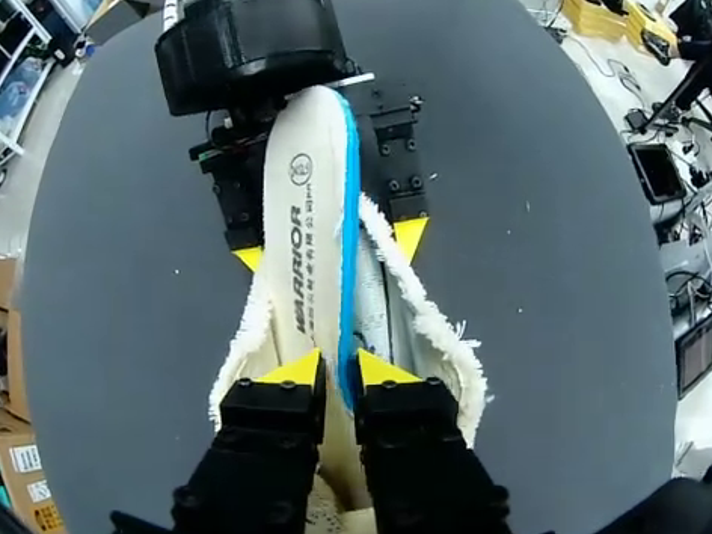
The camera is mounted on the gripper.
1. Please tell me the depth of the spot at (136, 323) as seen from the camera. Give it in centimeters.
Looks like 21.0 cm.
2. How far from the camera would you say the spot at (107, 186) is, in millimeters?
Around 244 mm.
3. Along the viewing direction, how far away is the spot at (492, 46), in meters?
It's roughly 0.245 m from the lens.
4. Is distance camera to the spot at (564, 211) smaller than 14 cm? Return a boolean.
false
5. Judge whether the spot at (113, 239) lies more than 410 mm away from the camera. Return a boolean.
false
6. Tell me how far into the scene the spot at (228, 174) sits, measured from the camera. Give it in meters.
Close to 0.173 m.
